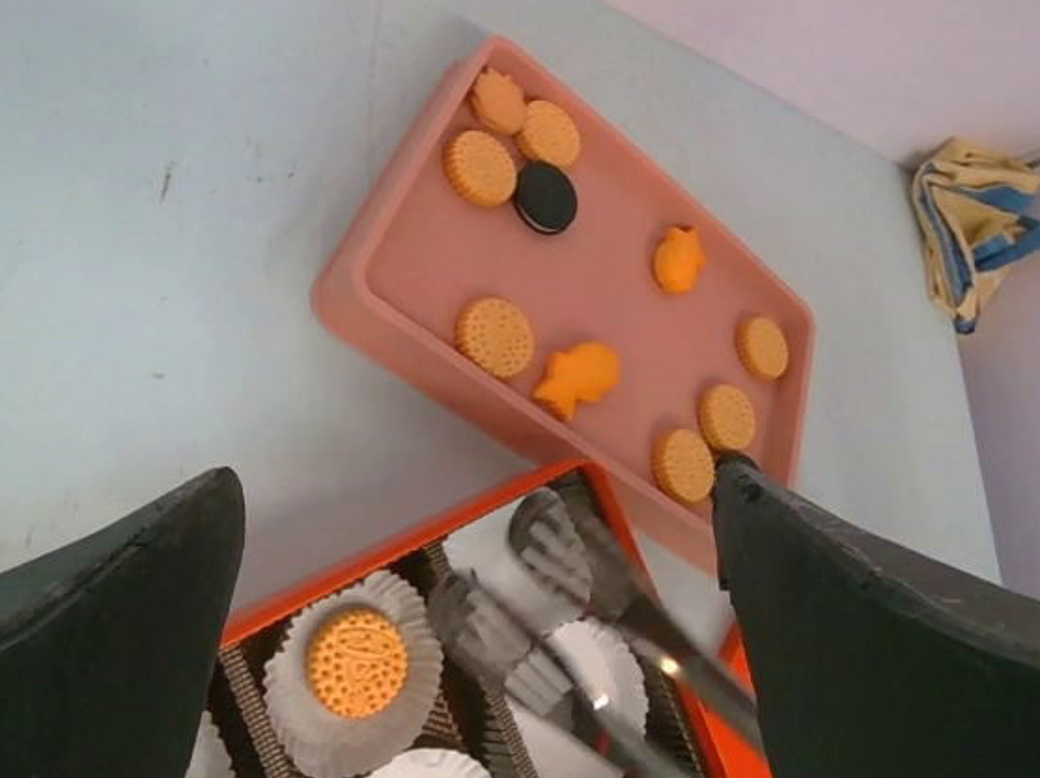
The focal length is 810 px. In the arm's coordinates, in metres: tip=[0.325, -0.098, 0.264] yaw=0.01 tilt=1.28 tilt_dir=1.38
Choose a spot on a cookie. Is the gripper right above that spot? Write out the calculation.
Cookie: at (495, 342)
Going straight down, the gripper lands at: (161, 591)
Gap right in the picture ≈ 0.156 m
Gap up in the picture ≈ 0.141 m
Picture right, in the arm's axes = (cos(yaw), sin(yaw)) = (cos(0.01), sin(0.01)) = (1.000, 0.010)
Picture up, in the arm's axes = (-sin(yaw), cos(yaw)) = (-0.010, 1.000)
Move = gap right × picture right + gap up × picture up = 0.156 × (1.000, 0.010) + 0.141 × (-0.010, 1.000) = (0.155, 0.143) m
Goal = tip + move = (0.325, -0.098) + (0.155, 0.143) = (0.480, 0.045) m
Distance to move = √(0.155² + 0.143²) = 0.211 m
Lined up (within 0.02 m)? 0.211 ≥ 0.02, so no
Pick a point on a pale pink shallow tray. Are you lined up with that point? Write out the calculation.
Pale pink shallow tray: at (434, 252)
Going straight down, the gripper lands at: (161, 591)
Gap right in the picture ≈ 0.122 m
Gap up in the picture ≈ 0.193 m
Picture right, in the arm's axes = (cos(yaw), sin(yaw)) = (cos(0.01), sin(0.01)) = (1.000, 0.010)
Picture up, in the arm's axes = (-sin(yaw), cos(yaw)) = (-0.010, 1.000)
Move = gap right × picture right + gap up × picture up = 0.122 × (1.000, 0.010) + 0.193 × (-0.010, 1.000) = (0.120, 0.194) m
Goal = tip + move = (0.325, -0.098) + (0.120, 0.194) = (0.445, 0.096) m
Distance to move = √(0.120² + 0.194²) = 0.228 m
Lined up (within 0.02 m)? 0.228 ≥ 0.02, so no
